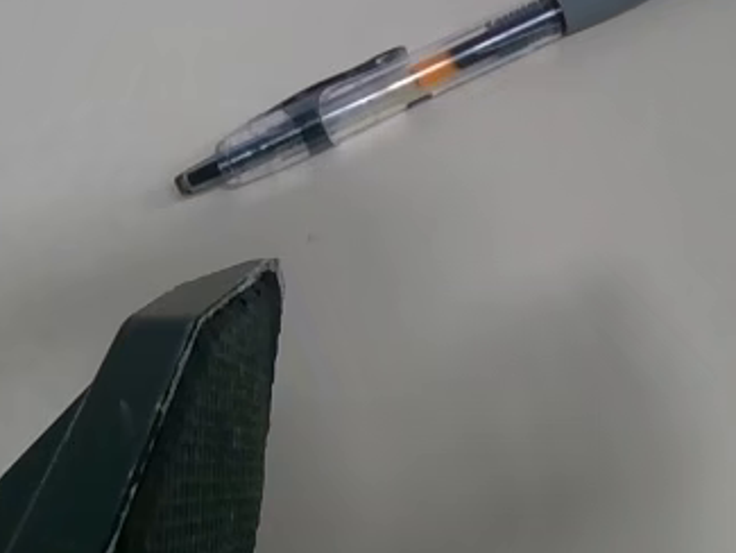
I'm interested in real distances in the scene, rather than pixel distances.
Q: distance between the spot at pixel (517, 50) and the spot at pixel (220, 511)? 13.7 centimetres.
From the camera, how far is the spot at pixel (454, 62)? 18.8 centimetres.
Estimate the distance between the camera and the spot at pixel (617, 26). 18.9 centimetres.
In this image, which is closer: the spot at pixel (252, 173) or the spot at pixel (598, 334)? The spot at pixel (598, 334).
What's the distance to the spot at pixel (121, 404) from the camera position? 7.0 centimetres.
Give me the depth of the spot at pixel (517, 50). 18.9 centimetres.
